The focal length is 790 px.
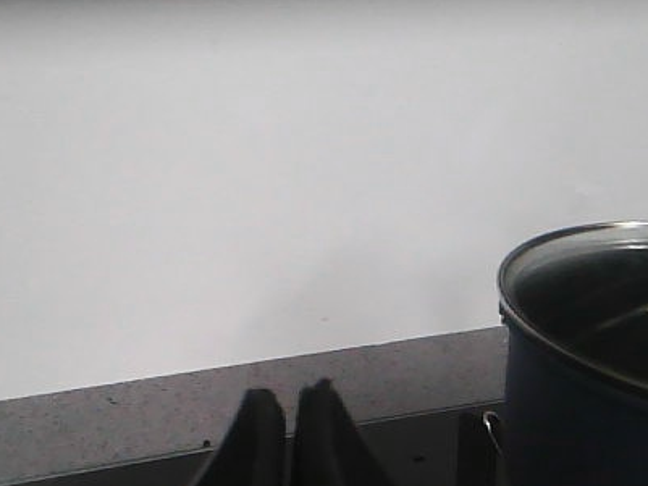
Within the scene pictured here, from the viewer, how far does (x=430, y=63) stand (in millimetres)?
524

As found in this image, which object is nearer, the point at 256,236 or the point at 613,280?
the point at 613,280

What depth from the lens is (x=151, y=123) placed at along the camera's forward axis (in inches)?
19.04

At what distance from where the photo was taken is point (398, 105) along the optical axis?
52.8cm

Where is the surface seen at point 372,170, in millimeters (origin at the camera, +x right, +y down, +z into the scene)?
(33, -49, 538)

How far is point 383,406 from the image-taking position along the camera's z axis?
0.51 meters

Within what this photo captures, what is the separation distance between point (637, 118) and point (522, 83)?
0.321ft

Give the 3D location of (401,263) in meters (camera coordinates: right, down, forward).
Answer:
(0.055, 0.015, 0.570)

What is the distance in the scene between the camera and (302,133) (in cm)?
51.5

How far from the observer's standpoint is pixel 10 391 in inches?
20.38

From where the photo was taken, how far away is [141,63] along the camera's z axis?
0.47m

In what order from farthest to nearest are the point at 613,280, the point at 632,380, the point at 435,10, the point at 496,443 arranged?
the point at 435,10
the point at 496,443
the point at 613,280
the point at 632,380

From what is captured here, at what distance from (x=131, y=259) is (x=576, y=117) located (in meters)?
0.32

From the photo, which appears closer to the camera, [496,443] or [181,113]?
[496,443]

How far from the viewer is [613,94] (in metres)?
0.57

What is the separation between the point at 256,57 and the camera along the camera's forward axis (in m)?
0.49

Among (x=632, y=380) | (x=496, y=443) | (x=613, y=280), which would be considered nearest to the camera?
(x=632, y=380)

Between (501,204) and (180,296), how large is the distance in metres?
0.24

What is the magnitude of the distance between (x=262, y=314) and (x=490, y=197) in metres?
0.18

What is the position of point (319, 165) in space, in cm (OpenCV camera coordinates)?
(-0.3, -5.1, 52.6)

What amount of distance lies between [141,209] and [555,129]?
29.2 centimetres

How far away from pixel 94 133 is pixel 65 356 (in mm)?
151

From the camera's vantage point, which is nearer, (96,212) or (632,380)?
(632,380)
